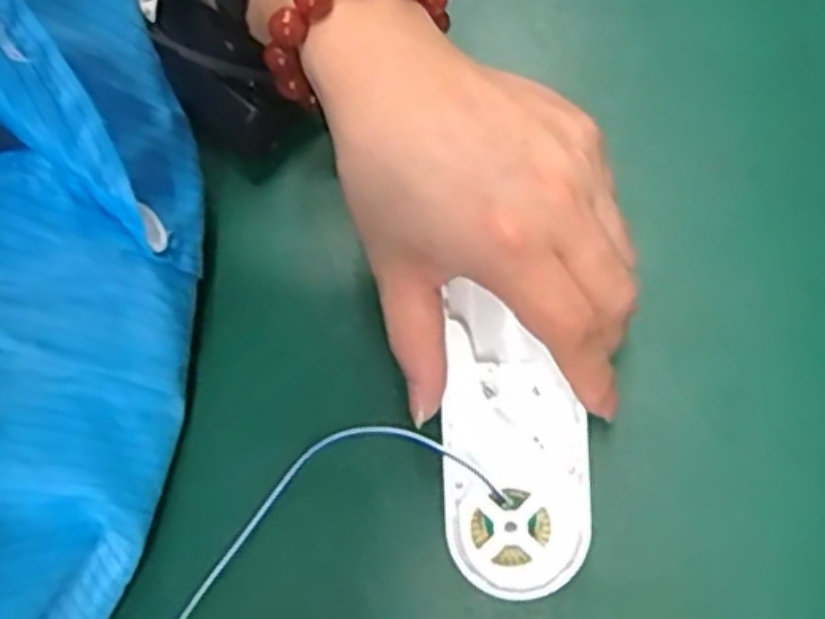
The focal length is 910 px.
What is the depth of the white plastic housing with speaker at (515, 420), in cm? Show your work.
Edges: (497, 299), (505, 600)
Real size ≈ 11.1 cm
Size in the image = √((505 − 497)² + (600 − 299)²) = 301 px
Distance from the camera = focal length × real size / size in the image = 910 × 11.1 / 301 = 33.6 cm
